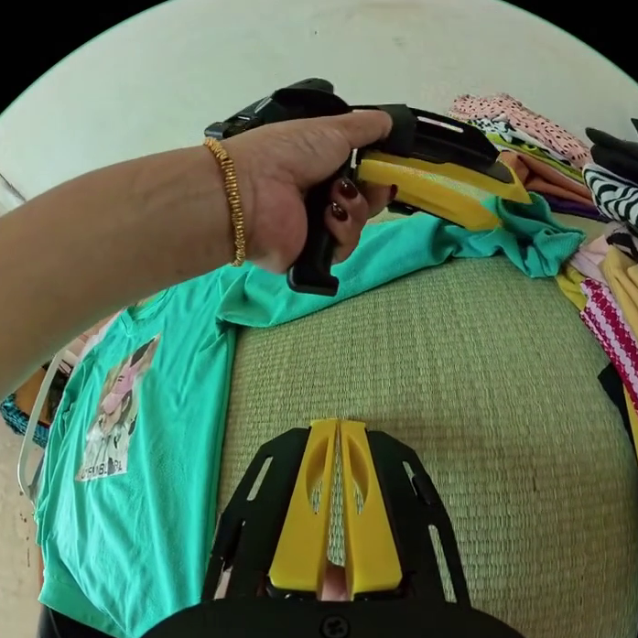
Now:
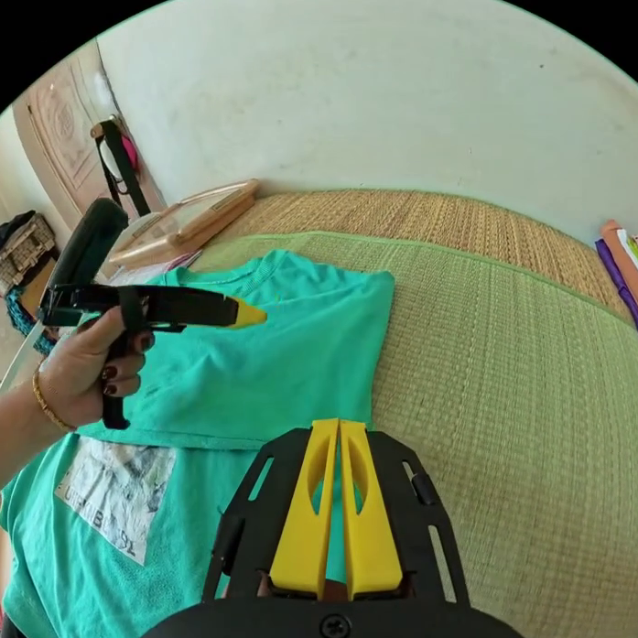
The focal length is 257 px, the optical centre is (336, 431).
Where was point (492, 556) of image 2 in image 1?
[325, 335]
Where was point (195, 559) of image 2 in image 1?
[152, 437]
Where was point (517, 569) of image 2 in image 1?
[350, 335]
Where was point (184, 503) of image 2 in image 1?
[146, 412]
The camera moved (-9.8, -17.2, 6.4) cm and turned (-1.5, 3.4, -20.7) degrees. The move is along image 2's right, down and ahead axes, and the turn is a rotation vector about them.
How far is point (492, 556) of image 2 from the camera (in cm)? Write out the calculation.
In image 1: (325, 335)
Lens distortion: too large to triangulate
Depth by eye: about 14.4 cm
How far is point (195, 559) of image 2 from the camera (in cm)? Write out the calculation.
In image 1: (152, 437)
Lens distortion: too large to triangulate
Depth by eye: about 16.6 cm
